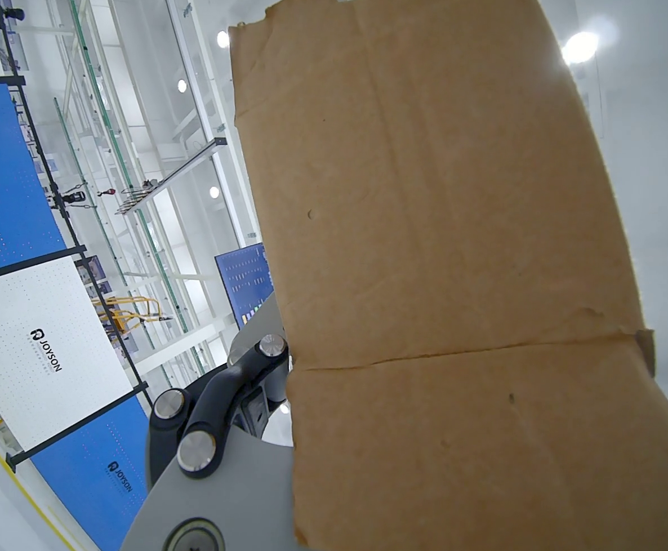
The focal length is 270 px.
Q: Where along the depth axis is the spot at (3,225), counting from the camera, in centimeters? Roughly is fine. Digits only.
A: 163
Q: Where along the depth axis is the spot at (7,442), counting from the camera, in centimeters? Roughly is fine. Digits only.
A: 164
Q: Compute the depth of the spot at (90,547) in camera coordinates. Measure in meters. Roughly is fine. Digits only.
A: 1.97
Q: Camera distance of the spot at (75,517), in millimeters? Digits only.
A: 1910
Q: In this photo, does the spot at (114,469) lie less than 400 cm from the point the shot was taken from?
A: Yes
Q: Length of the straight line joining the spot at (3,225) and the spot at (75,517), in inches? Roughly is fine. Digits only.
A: 99
